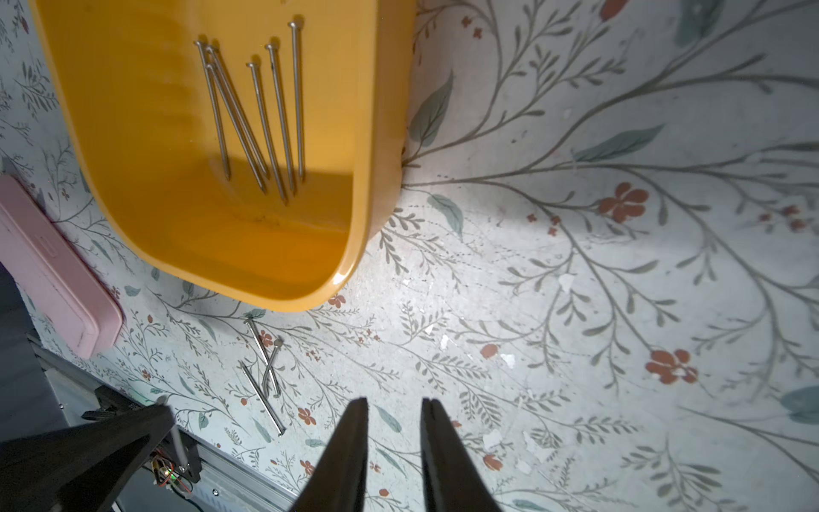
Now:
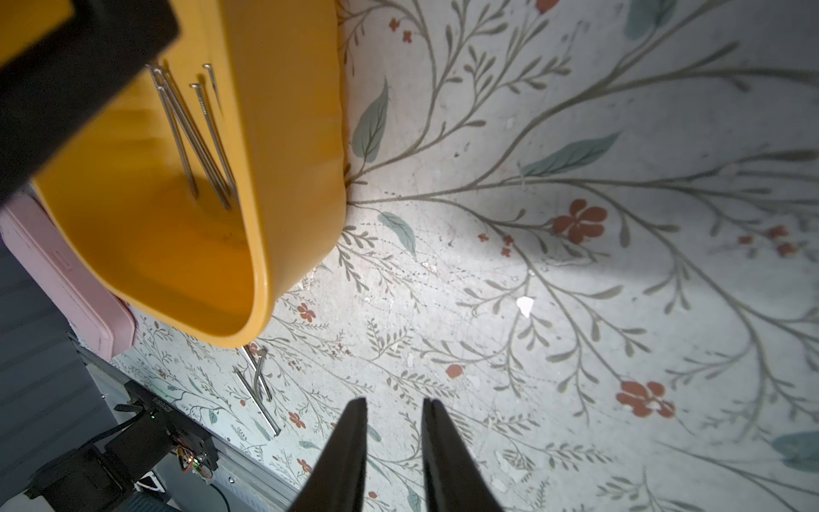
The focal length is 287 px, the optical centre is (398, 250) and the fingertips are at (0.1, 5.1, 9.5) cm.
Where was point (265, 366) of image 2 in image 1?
[278, 358]
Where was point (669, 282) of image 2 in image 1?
[699, 256]
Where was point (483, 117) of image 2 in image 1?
[543, 107]
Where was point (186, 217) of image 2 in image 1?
[215, 197]
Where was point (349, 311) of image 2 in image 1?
[384, 294]
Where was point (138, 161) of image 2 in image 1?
[176, 135]
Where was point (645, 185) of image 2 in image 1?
[683, 170]
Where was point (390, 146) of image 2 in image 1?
[449, 131]
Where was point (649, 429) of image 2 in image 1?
[673, 395]
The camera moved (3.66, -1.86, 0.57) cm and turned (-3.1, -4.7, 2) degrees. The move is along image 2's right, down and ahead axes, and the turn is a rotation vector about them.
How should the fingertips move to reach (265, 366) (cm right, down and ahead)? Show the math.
In image 1: (278, 358)
Lens distortion: small
With the camera's turn undone = (278, 358) rotated by (3.1, 4.7, -2) degrees = (310, 341)
Shift in x = 310 − 265 = 45 px
Pixels from centre = 310 − 398 = -88 px
Depth = (focal length × move right − pixels from centre × move ahead) / shift = (287 × 3.66 − (-88) × 0.57) / 45 = (1050.42 − (-50.16)) / 45 = 1100.58 / 45 = 24.5 cm
Right of the camera ≈ -11.3 cm
Down from the camera ≈ 9.2 cm
Offset = (right, down, depth) − fingertips = (-11.3, 9.2, 24.5) − (0.1, 5.1, 9.5) = (-11.4, 4.1, 15.0) cm
Between the fingers? no
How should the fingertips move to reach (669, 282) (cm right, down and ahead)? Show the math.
In image 1: (699, 256)
Lens distortion: small
With the camera's turn undone = (699, 256) rotated by (3.1, 4.7, -2) degrees = (753, 228)
Shift in x = 753 − 669 = 84 px
Pixels from centre = 753 − 398 = 355 px
Depth = (focal length × move right − pixels from centre × move ahead) / shift = (287 × 3.66 − 355 × 0.57) / 84 = (1050.42 − 202.35) / 84 = 848.07 / 84 = 10.1 cm
Right of the camera = (x − centre x) × depth / focal length = (669 − 398) × 10.1 / 287 = 9.5 cm
Down from the camera = (y − centre y) × depth / focal length = (282 − 250) × 10.1 / 287 = 1.1 cm
Offset = (right, down, depth) − fingertips = (9.5, 1.1, 10.1) − (0.1, 5.1, 9.5) = (9.4, -4.0, 0.6) cm
Between the fingers? no
